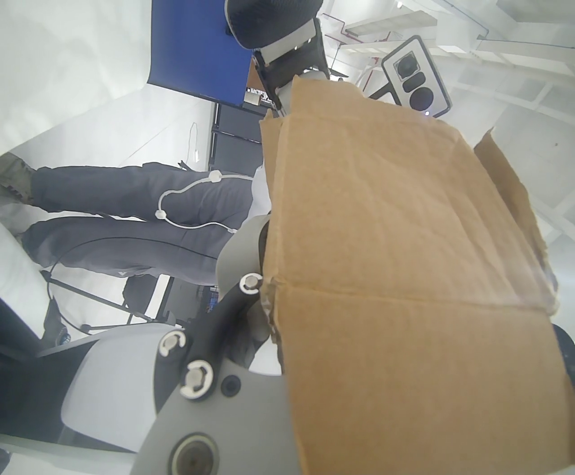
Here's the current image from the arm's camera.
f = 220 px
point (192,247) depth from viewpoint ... 736mm
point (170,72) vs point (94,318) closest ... point (170,72)
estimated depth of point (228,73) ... 485mm
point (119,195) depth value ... 751mm
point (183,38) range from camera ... 420mm
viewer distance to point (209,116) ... 4076mm
